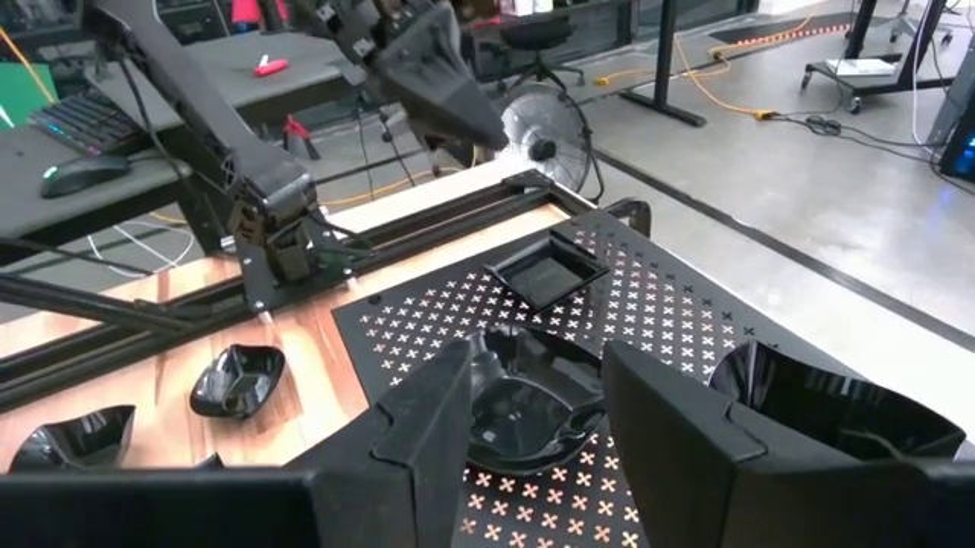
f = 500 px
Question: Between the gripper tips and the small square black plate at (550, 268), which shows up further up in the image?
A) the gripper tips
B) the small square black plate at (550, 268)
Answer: B)

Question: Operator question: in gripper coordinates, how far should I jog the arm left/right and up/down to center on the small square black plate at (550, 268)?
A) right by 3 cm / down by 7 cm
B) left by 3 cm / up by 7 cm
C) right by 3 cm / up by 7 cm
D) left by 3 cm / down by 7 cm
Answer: A)

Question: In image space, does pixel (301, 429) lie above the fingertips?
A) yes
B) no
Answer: B)

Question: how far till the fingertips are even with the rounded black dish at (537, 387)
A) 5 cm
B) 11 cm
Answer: B)

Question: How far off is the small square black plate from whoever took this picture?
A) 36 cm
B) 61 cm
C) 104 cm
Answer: A)

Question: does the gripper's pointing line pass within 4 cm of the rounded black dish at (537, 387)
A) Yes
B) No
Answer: B)

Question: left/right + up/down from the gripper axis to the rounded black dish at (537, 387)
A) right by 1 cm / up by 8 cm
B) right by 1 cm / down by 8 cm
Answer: B)

